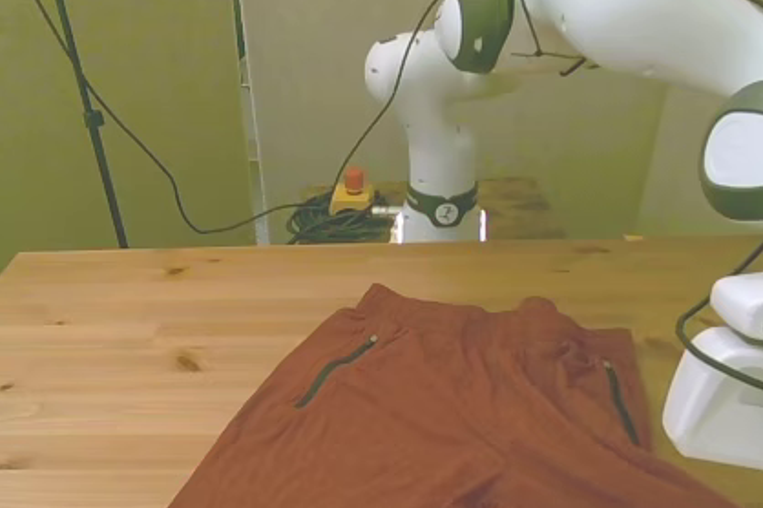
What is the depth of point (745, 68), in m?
0.568
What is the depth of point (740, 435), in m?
0.407
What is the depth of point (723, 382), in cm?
40.0
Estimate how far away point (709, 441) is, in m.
0.411
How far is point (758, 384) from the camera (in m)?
0.402
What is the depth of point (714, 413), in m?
0.407
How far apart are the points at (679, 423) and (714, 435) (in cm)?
2.0
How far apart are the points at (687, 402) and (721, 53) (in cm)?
31.9
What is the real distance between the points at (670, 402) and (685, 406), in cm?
2.5
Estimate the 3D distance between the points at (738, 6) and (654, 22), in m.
0.061
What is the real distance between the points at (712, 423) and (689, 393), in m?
0.021
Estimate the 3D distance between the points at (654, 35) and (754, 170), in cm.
20.5
